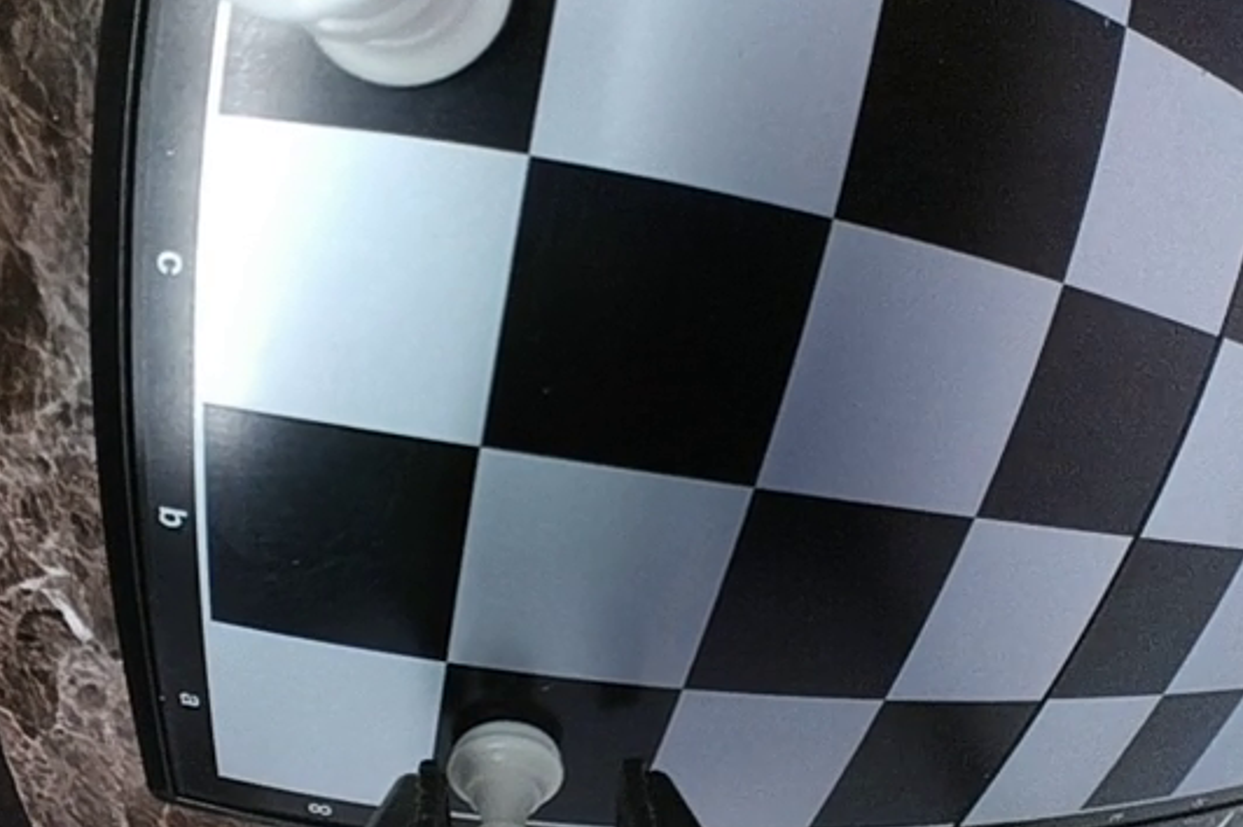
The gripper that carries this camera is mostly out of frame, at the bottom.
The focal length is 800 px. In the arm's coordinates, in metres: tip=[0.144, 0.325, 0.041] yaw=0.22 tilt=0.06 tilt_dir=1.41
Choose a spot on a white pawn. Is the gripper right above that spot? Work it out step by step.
White pawn: pixel (501, 762)
Where the gripper would land: (532, 807)
Gap right in the picture ~ -0.004 m
Gap up in the picture ~ 0.002 m
Picture right, in the arm's axes = (cos(yaw), sin(yaw)) = (cos(0.22), sin(0.22)) = (0.976, 0.218)
Picture up, in the arm's axes = (-sin(yaw), cos(yaw)) = (-0.218, 0.976)
Move = gap right * picture right + gap up * picture up = -0.004 * (0.976, 0.218) + 0.002 * (-0.218, 0.976) = (-0.004, 0.001) m
New position = tip + move = (0.144, 0.325) + (-0.004, 0.001) = (0.140, 0.326) m
Length of the move = sqrt((-0.004)**2 + 0.001**2) = 0.004 m
Lined up (within 0.02 m)? 0.004 < 0.02, so yes
